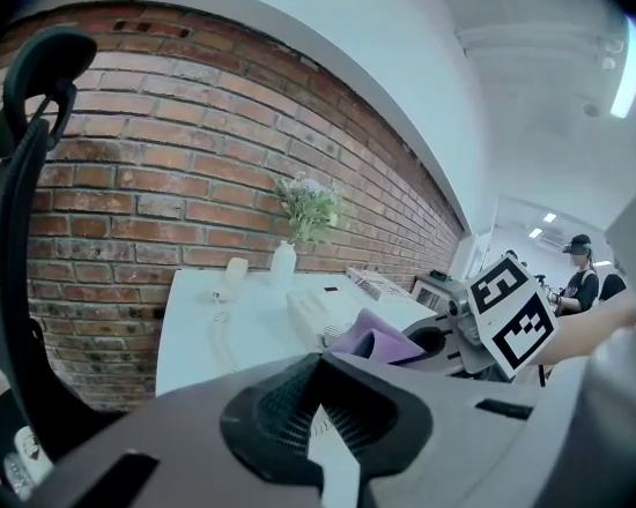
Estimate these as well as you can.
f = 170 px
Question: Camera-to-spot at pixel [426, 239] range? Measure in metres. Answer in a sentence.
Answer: The camera depth at the spot at pixel [426, 239] is 1.258m.

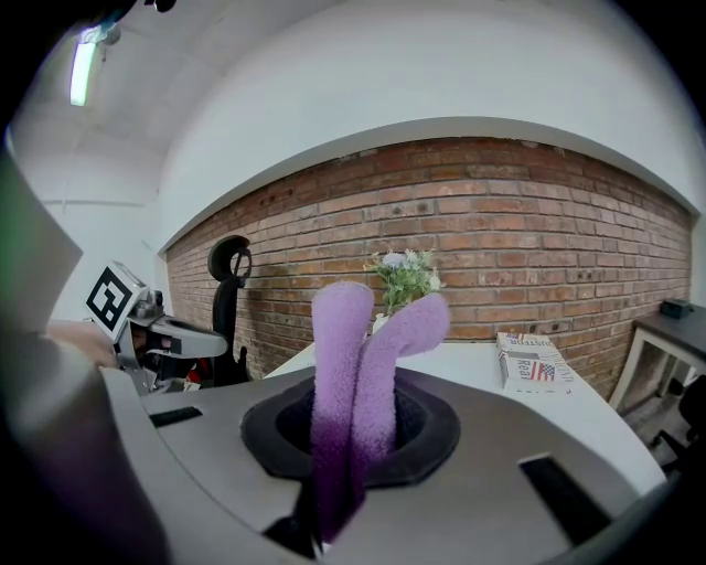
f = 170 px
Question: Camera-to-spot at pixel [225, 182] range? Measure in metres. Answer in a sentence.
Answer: The camera depth at the spot at pixel [225, 182] is 0.641m.

